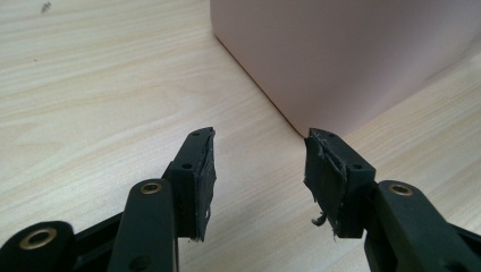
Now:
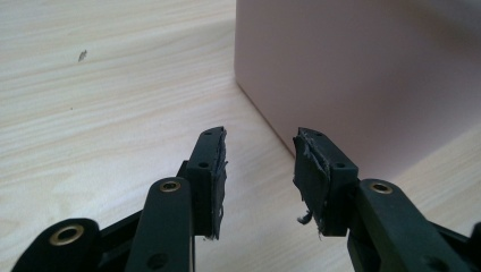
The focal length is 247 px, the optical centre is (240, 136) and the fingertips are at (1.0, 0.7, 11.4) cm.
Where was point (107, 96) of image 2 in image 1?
[75, 48]
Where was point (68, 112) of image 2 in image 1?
[32, 64]
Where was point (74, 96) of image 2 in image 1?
[38, 48]
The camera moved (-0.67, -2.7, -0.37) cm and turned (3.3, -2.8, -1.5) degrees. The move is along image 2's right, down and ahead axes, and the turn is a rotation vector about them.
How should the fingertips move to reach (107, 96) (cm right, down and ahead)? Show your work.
Match in image 1: (75, 48)
Lens distortion: small
With the camera's turn undone = (75, 48) rotated by (-3.3, 2.8, 1.5) degrees = (97, 62)
Shift in y = 62 - 96 = -34 px
Pixels from centre = 62 - 136 = -74 px
Depth = (focal length * move down - pixels from centre * move ahead) / shift = (247 * (-2.7) - (-74) * (-0.37)) / (-34) = (-666.9 - 27.38) / (-34) = -694.28 / (-34) = 20.4 cm
Right of the camera = (x - centre x) * depth / focal length = (107 - 240) * 20.4 / 247 = -11.0 cm
Down from the camera = (y - centre y) * depth / focal length = (96 - 136) * 20.4 / 247 = -3.3 cm
From the fingertips = (right, down, depth) - fingertips = (-11.0, -3.3, 20.4) - (1.0, 0.7, 11.4) = (-12.0, -4.0, 9.0) cm
Is that point where the fingertips would close? no
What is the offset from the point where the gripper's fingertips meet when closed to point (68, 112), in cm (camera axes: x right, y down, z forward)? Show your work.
Match in image 1: (32, 64)
Lens distortion: small
With the camera's turn undone = (32, 64) rotated by (-3.3, 2.8, 1.5) degrees = (56, 77)
Shift in y = 77 - 112 = -35 px
Pixels from centre = 77 - 136 = -59 px
Depth = (focal length * move down - pixels from centre * move ahead) / shift = (247 * (-2.7) - (-59) * (-0.37)) / (-35) = (-666.9 - 21.83) / (-35) = -688.73 / (-35) = 19.7 cm
Right of the camera: about -13.9 cm
Down from the camera: about -1.9 cm
From the fingertips = (right, down, depth) - fingertips = (-13.9, -1.9, 19.7) - (1.0, 0.7, 11.4) = (-14.9, -2.6, 8.3) cm
Is that point where the fingertips would close? no
